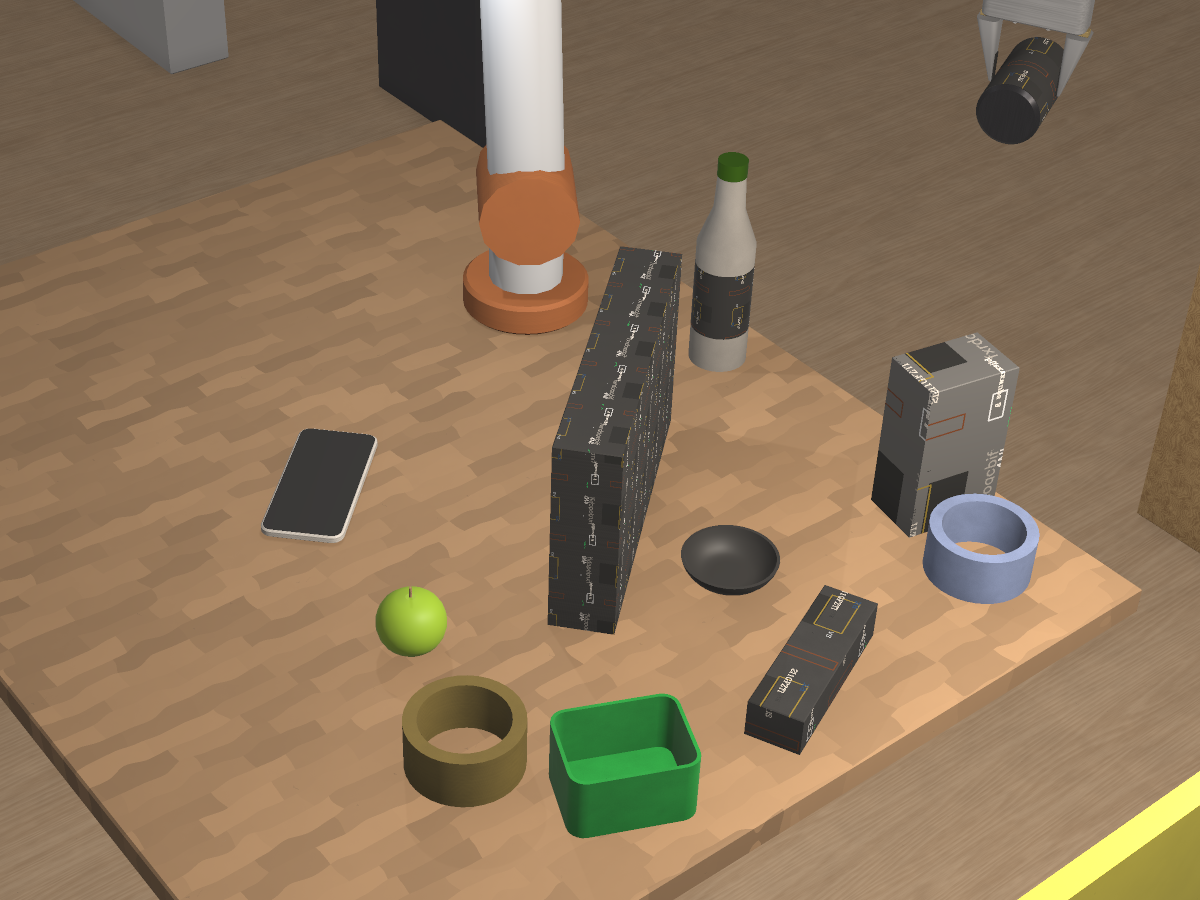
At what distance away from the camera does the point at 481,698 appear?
1613 millimetres

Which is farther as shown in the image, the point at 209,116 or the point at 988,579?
the point at 209,116

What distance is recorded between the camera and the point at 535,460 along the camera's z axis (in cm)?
192.6

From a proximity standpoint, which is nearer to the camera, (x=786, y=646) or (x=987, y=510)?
(x=786, y=646)

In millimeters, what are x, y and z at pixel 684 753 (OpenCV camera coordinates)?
(67, 240, 1577)

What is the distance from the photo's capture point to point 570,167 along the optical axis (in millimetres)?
2073

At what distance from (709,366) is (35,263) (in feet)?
2.455

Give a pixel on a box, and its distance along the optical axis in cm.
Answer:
(942, 428), 178.4 cm

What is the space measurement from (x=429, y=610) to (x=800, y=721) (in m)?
0.323

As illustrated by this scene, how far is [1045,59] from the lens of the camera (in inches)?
79.84

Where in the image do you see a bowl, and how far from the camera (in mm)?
[730, 559], 1812 mm

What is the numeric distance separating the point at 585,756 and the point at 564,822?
2.72 inches

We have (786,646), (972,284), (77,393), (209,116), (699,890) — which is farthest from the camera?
(209,116)

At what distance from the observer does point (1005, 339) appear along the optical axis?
3583mm

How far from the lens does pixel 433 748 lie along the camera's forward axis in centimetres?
155.0

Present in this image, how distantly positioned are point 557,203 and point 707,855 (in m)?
0.748

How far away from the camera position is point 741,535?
5.959ft

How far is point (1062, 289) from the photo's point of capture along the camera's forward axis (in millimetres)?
3724

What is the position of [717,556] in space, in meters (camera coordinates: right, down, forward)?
(0.107, 0.097, 1.813)
